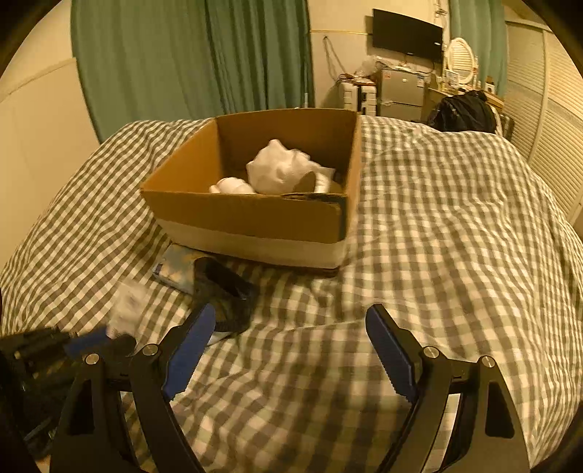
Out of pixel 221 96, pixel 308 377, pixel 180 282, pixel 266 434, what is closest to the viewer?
pixel 266 434

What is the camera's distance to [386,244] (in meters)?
0.23

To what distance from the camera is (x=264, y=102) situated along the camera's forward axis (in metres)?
1.99

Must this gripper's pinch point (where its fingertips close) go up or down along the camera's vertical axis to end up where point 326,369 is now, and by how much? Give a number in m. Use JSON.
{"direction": "down", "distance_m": 0.048}

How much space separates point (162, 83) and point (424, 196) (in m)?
1.50

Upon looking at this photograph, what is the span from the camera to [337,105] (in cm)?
187.7

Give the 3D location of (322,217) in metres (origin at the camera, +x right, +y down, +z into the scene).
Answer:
(0.023, -0.019, 0.165)

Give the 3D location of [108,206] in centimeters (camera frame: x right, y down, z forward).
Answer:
(-30.0, -6.2, 27.5)

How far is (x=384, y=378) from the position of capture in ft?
0.35

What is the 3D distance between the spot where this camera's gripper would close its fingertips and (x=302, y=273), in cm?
10.4

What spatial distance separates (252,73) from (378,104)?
126.3 centimetres

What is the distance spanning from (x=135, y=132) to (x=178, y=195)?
1.103 feet

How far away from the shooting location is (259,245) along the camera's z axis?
21.0 centimetres

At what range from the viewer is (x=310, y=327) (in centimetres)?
17.4

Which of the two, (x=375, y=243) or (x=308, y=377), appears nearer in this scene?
(x=308, y=377)

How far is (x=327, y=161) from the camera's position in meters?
0.32

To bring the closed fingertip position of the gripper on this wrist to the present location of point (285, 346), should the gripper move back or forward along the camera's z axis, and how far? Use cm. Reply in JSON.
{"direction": "forward", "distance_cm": 3.9}

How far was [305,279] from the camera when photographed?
227mm

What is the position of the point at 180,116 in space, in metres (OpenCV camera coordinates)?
(-0.752, -0.868, 1.217)

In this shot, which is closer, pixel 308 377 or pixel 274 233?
pixel 308 377

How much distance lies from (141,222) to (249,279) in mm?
216

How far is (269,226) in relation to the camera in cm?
18.5

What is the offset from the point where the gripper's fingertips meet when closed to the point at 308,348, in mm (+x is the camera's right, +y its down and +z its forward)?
(12, 42, 26)

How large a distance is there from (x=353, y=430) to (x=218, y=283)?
174 millimetres

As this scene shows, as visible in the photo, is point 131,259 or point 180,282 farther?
point 131,259

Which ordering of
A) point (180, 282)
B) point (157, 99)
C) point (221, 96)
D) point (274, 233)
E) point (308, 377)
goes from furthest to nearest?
1. point (221, 96)
2. point (157, 99)
3. point (180, 282)
4. point (274, 233)
5. point (308, 377)

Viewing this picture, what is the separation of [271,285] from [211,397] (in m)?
0.13
